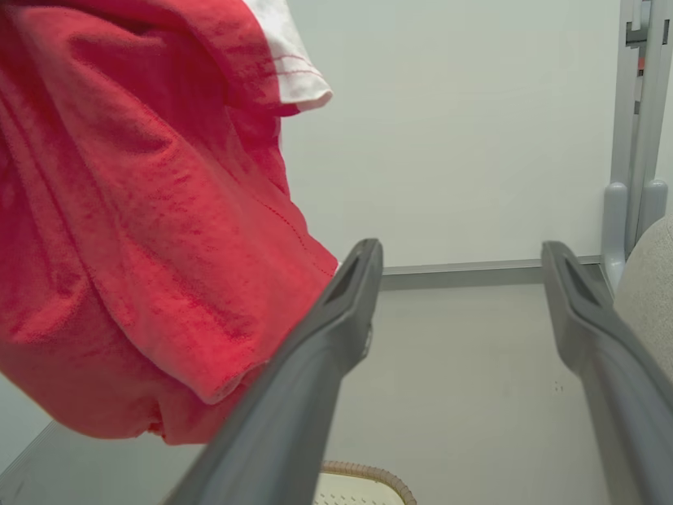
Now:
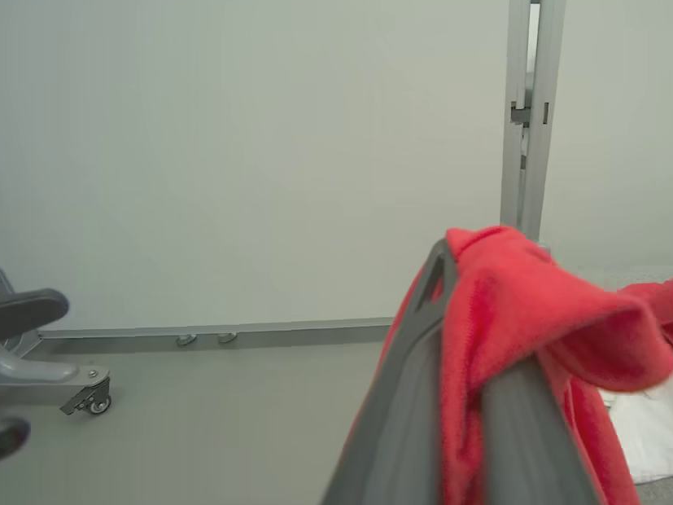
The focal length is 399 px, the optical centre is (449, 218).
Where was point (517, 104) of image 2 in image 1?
[633, 25]
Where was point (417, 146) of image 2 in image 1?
[522, 82]
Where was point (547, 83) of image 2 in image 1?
out of view
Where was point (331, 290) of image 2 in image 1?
[439, 235]
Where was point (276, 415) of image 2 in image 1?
[396, 349]
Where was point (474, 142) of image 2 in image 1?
[583, 73]
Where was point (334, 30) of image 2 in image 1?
out of view
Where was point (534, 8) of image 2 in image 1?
out of view
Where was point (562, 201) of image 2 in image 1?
out of view
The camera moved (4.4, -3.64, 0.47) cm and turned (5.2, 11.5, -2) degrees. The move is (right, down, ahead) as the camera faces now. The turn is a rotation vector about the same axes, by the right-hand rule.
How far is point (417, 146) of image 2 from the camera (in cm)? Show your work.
Match in image 1: (522, 82)
Lens distortion: small
Without the rotation = (522, 82) rotated by (-5.2, -11.5, 2) degrees = (444, 124)
Shift in x = 444 − 417 = 27 px
Pixels from centre = 444 − 449 = -5 px
Depth = (focal length × move right − pixels from centre × move ahead) / shift = (399 × 4.4 − (-5) × 0.47) / 27 = (1755.6 − (-2.35)) / 27 = 1757.95 / 27 = 65.1 cm
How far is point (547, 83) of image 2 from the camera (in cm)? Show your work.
Match in image 1: out of view, so can't triangulate
Depth by eye ≈ 61.4 cm
